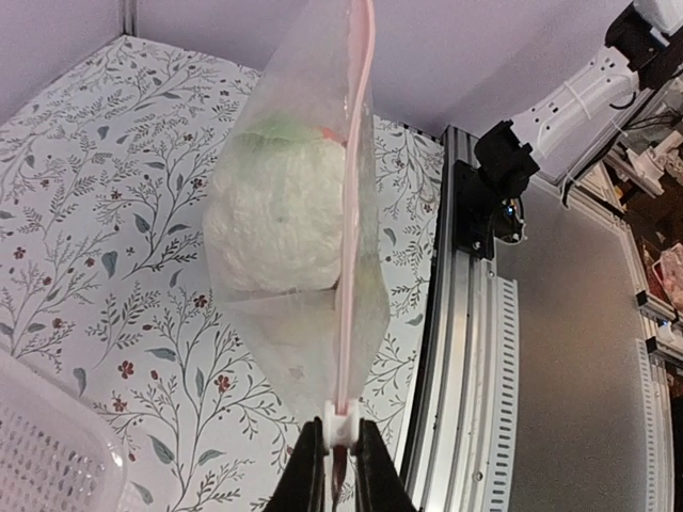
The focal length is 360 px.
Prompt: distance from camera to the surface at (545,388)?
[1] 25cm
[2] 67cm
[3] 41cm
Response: 3

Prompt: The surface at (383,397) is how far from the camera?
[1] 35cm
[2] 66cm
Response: 1

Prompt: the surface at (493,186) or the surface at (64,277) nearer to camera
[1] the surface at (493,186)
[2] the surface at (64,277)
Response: 2

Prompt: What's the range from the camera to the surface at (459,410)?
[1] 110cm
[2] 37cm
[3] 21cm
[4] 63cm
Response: 2

